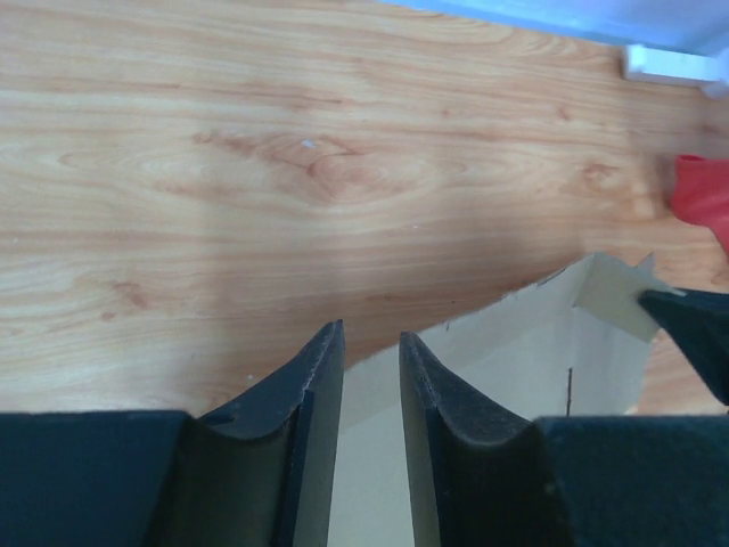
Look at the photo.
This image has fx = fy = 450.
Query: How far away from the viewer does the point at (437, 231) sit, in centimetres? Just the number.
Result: 39.6
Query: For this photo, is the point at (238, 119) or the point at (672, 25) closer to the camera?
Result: point at (238, 119)
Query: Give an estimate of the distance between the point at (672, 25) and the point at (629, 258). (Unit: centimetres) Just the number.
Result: 27.9
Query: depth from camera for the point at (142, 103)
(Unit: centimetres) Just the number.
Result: 31.0
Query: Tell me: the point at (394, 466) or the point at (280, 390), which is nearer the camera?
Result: point at (280, 390)
